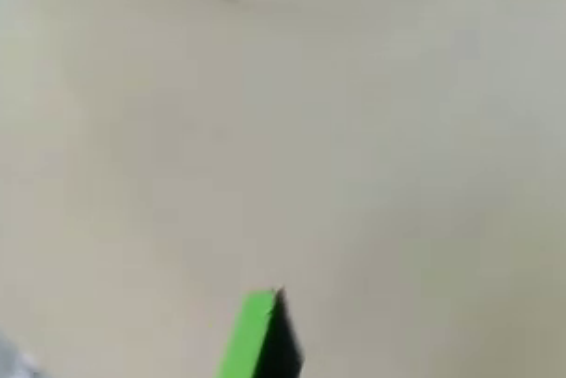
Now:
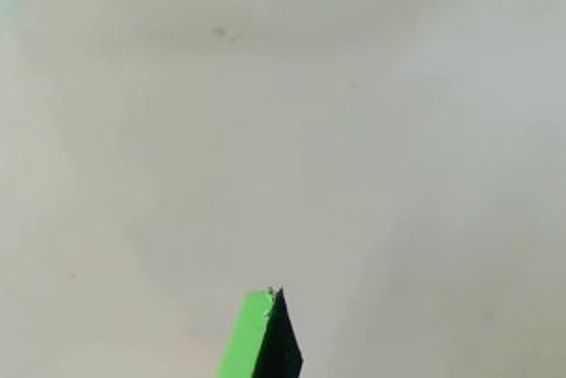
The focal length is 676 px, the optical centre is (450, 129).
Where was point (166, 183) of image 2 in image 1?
[172, 144]
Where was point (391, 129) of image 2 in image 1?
[387, 115]
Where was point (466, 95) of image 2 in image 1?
[458, 91]
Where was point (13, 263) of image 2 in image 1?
[19, 206]
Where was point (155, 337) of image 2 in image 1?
[152, 285]
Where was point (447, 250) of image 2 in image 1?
[428, 229]
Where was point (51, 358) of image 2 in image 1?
[50, 297]
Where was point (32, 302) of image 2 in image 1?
[35, 244]
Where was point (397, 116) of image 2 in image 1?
[393, 103]
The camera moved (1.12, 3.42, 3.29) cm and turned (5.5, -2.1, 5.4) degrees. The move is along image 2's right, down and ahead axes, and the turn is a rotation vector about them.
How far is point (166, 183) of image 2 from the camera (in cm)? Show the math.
In image 1: (172, 144)
Lens distortion: too large to triangulate
Depth ≈ 39.4 cm
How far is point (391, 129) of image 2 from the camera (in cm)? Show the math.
In image 1: (387, 115)
Lens distortion: small
Without the rotation = (387, 115) rotated by (-5.5, 2.1, -5.4) degrees = (414, 185)
Parallax in y = 185 − 129 = 56 px
Pixels from centre = 185 − 129 = 56 px
Depth = (focal length × move down − pixels from centre × move ahead) / parallax = (676 × 3.42 − 56 × 3.29) / 56 = (2311.92 − 184.24) / 56 = 2127.68 / 56 = 38.0 cm
